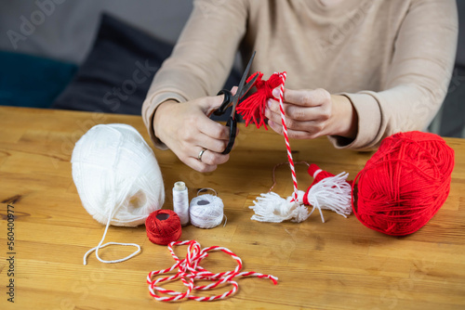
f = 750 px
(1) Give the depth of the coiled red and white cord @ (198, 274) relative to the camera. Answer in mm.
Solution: About 928 mm.
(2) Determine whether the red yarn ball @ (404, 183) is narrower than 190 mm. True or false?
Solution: true
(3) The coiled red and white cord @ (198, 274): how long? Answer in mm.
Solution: Roughly 161 mm.
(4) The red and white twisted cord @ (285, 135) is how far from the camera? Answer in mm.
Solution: Estimated at 981 mm.
